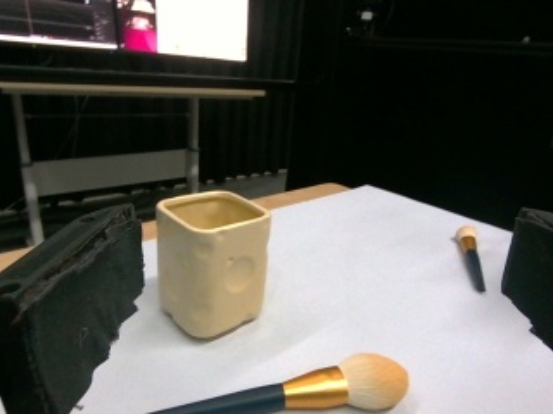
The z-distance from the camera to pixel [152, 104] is 2.014m.
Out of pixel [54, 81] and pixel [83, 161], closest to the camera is pixel [54, 81].
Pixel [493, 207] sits 1.081m from the camera.
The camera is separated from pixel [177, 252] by 0.314m.
